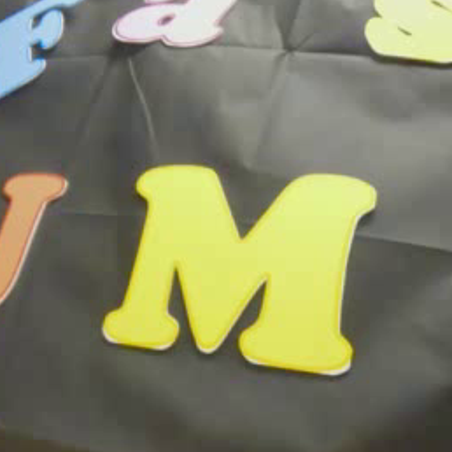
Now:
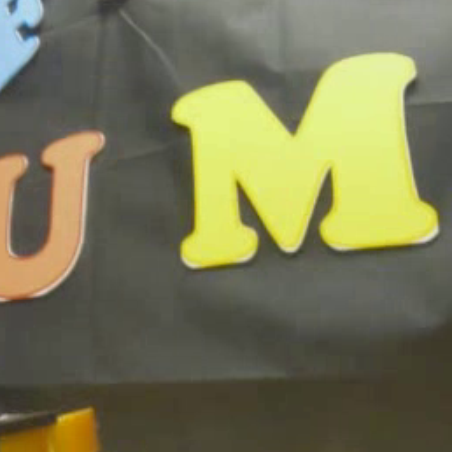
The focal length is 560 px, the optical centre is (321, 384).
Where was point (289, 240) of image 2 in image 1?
[208, 341]
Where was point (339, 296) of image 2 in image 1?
[239, 406]
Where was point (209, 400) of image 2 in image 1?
out of view
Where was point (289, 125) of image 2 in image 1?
[241, 227]
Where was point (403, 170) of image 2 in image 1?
[333, 300]
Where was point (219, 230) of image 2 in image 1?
[145, 312]
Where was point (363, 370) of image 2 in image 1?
out of view
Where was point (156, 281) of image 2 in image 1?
[73, 343]
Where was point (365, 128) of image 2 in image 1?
[310, 250]
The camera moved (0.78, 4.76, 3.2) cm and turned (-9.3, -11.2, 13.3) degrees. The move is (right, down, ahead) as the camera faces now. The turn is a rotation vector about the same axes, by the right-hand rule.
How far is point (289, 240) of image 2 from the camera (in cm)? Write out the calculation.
Match in image 1: (208, 341)
Lens distortion: too large to triangulate
Depth ≈ 73.0 cm
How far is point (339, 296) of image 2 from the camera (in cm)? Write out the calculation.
Match in image 1: (239, 406)
Lens distortion: too large to triangulate
Depth ≈ 71.4 cm
